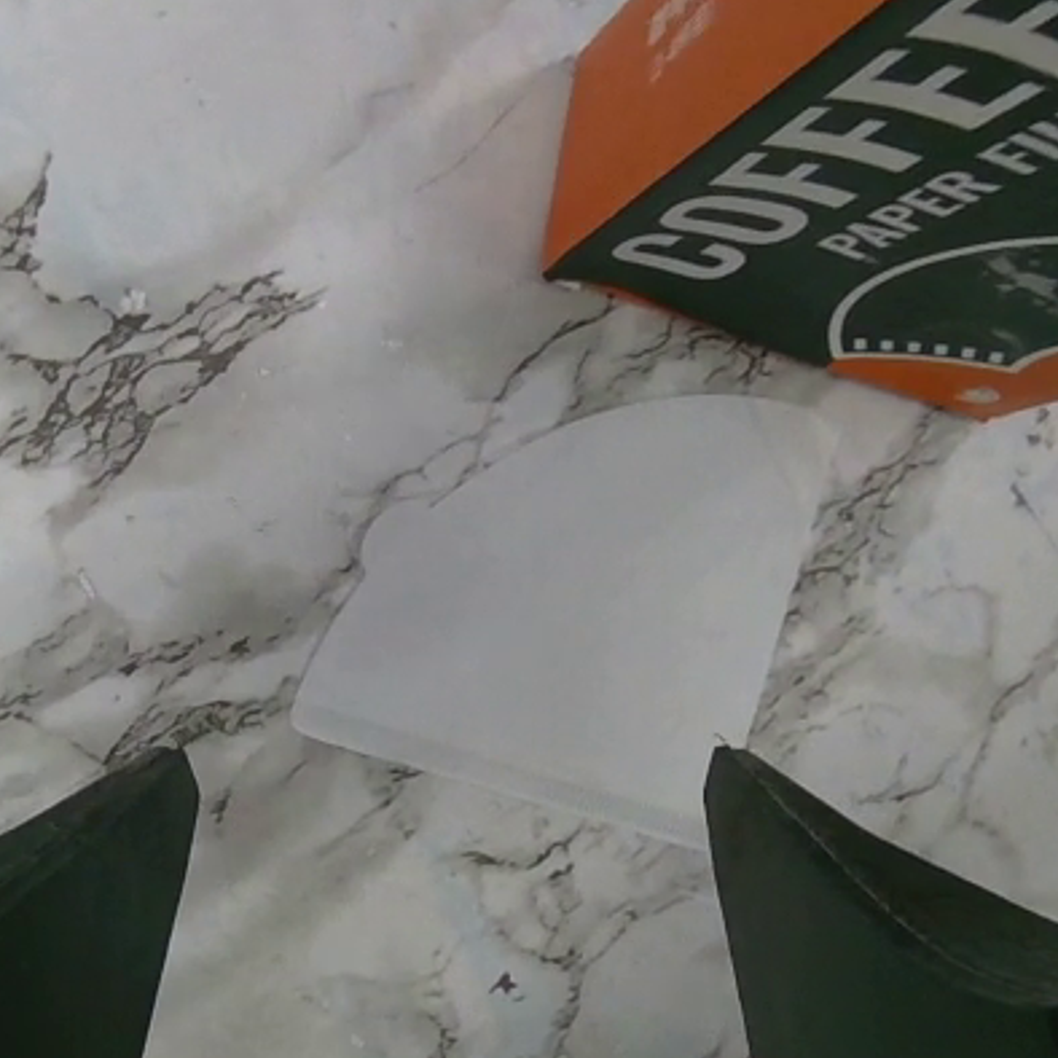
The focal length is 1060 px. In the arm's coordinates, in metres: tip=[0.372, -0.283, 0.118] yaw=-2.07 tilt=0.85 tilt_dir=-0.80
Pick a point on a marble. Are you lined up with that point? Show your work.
Marble: pixel (63, 304)
Spot straight below the gripper: (332, 692)
Offset right in the image ≈ -0.055 m
Offset up in the image ≈ 0.082 m
Image right, in the arm's axes = (cos(yaw), sin(yaw)) = (cos(-2.07), sin(-2.07)) = (-0.479, -0.878)
Image up, in the arm's axes = (-sin(yaw), cos(yaw)) = (0.878, -0.479)
Move = offset right · image right + offset up · image up = -0.055 · (-0.479, -0.878) + 0.082 · (0.878, -0.479) = (0.098, 0.009) m
Target = tip + move = (0.372, -0.283) + (0.098, 0.009) = (0.470, -0.274) m
Length of the move = √(0.098² + 0.009²) = 0.098 m
Lined up (within 0.02 m)? 0.098 ≥ 0.02, so no
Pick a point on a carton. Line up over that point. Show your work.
Carton: pixel (981, 197)
Spot straight below the gripper: (332, 692)
Offset right in the image ≈ 0.096 m
Offset up in the image ≈ 0.091 m
Image right, in the arm's axes = (cos(yaw), sin(yaw)) = (cos(-2.07), sin(-2.07)) = (-0.479, -0.878)
Image up, in the arm's axes = (-sin(yaw), cos(yaw)) = (0.878, -0.479)
Move = offset right · image right + offset up · image up = 0.096 · (-0.479, -0.878) + 0.091 · (0.878, -0.479) = (0.034, -0.128) m
Target = tip + move = (0.372, -0.283) + (0.034, -0.128) = (0.406, -0.411) m
Length of the move = √(0.034² + (-0.128)²) = 0.132 m
Already lined up (within 0.02 m)? 0.132 ≥ 0.02, so no
